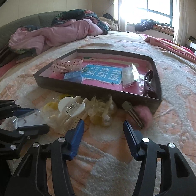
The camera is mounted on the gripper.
**What is the true 3D distance from the pink quilt located at (56, 33) to point (115, 128)? [cm] Roughly is fine.**
83 centimetres.

**what depth is the white clip located at (71, 106) at
[cm] Roughly is fine.**
12 centimetres.

**i need the depth for the pink fuzzy ball located at (142, 113)
[cm] Roughly is fine.**
11 centimetres.

**What's the depth to the key located at (132, 112)? [cm] Roughly is fine.**
12 centimetres.

**Of the dark red clip located at (149, 84) and the pink quilt located at (56, 33), is the latter farther from the camera? Write 1 for yes and 0 for no.**
1

**Point (132, 90) is less than 10 centimetres from camera, true? Write 1 for yes and 0 for no.**
0

